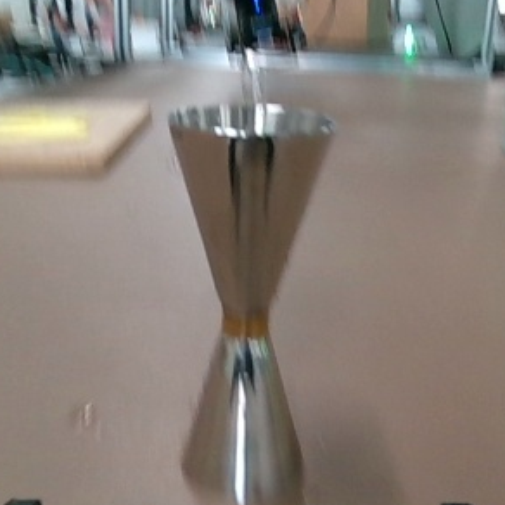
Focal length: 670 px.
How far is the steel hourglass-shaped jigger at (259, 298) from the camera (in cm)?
20.4
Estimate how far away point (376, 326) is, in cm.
33.0
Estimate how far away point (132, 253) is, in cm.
41.3
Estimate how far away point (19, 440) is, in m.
0.230
